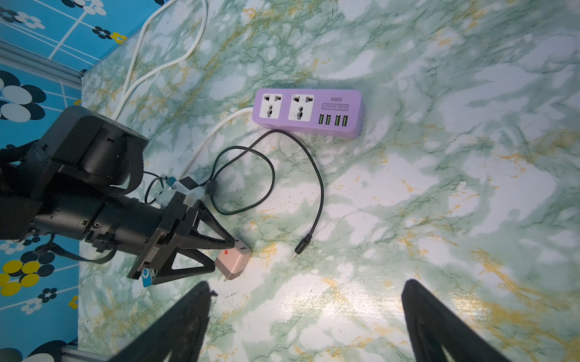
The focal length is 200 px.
the purple power strip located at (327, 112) horizontal side vs hand ... right
claw tip to the black plug located at (304, 242) distance (centimetres) ... 17
the purple power strip depth estimate (centimetres) ... 25
